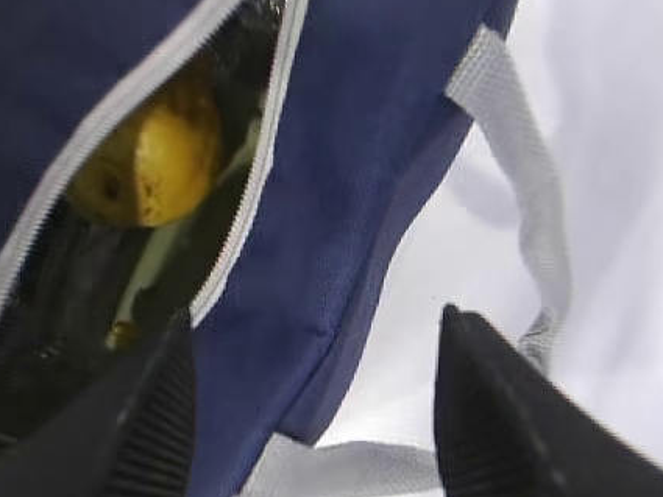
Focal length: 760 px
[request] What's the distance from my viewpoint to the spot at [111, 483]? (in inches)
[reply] 3.1
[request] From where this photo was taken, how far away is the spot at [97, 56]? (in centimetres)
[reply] 18.3
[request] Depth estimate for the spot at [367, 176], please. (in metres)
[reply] 0.179
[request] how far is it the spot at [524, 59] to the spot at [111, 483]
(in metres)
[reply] 0.376
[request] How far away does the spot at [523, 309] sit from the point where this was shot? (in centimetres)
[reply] 39.8
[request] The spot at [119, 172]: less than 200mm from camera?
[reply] no
